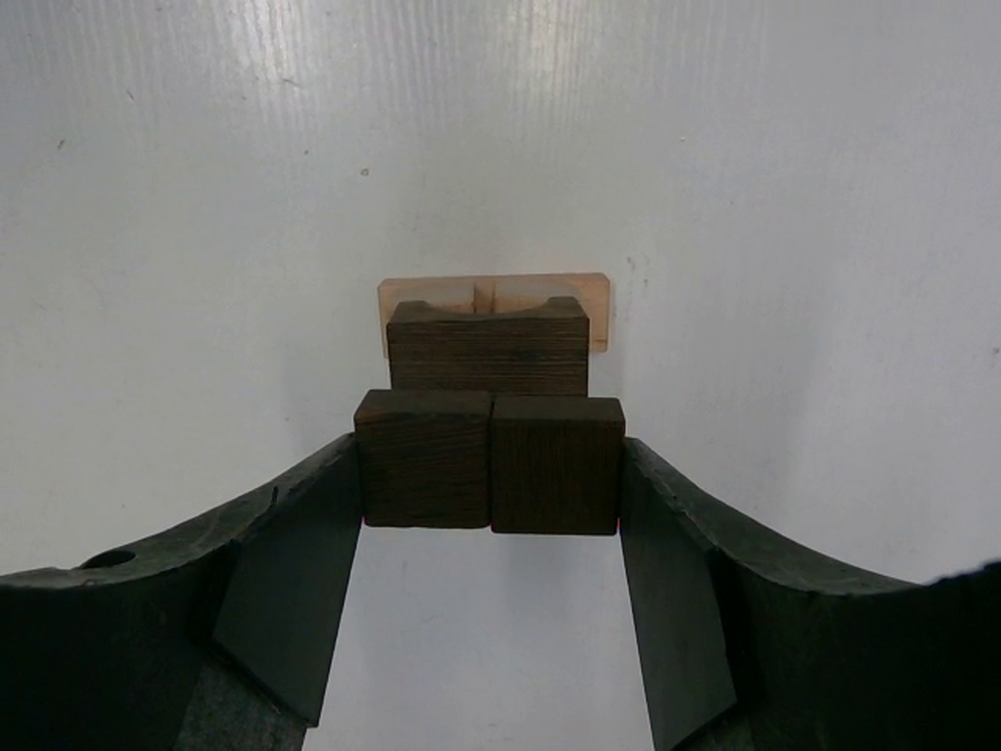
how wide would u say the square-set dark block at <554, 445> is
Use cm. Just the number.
2.8
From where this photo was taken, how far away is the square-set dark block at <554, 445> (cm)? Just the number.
13.3
